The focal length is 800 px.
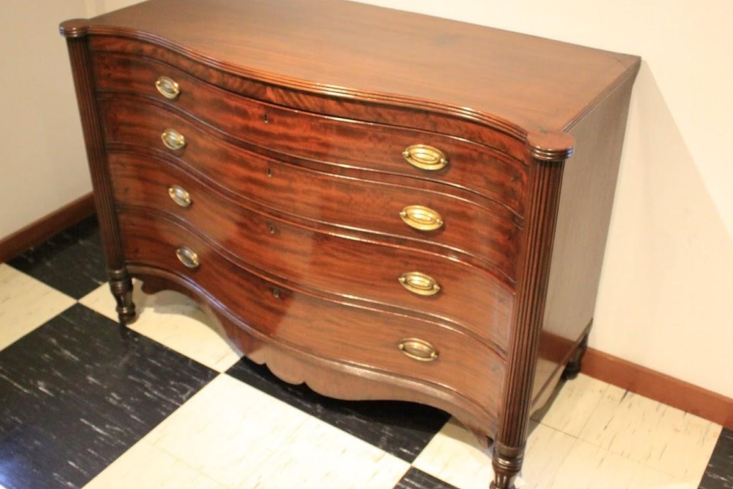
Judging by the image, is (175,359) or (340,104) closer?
(340,104)

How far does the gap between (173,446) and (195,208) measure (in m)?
0.55

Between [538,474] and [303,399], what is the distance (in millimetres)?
579

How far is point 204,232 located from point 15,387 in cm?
63

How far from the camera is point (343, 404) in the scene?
6.39ft

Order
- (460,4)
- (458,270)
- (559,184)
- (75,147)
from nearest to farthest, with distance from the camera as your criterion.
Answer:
(559,184) → (458,270) → (460,4) → (75,147)

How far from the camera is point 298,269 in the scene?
5.70ft

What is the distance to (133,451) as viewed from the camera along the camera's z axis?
1824mm

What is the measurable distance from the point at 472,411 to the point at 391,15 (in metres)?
0.92

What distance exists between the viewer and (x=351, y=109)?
1.49 meters

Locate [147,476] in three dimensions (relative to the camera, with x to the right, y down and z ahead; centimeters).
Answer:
(-48, 51, 176)

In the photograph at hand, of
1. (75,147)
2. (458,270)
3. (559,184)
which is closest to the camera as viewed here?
(559,184)

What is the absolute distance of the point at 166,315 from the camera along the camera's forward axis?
2.25m

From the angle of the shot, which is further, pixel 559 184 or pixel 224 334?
pixel 224 334

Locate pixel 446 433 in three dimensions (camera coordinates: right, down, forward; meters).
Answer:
(0.18, 0.44, 1.87)

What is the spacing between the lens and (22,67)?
2.39m

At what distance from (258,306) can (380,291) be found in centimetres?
35

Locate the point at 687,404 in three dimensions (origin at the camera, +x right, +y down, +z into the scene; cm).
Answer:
(77, 39, 195)

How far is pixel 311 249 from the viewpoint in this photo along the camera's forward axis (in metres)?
1.69

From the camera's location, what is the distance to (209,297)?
2006mm

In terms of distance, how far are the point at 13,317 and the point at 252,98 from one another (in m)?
1.10

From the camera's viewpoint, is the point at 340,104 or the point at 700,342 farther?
the point at 700,342

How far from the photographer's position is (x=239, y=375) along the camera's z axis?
6.69ft
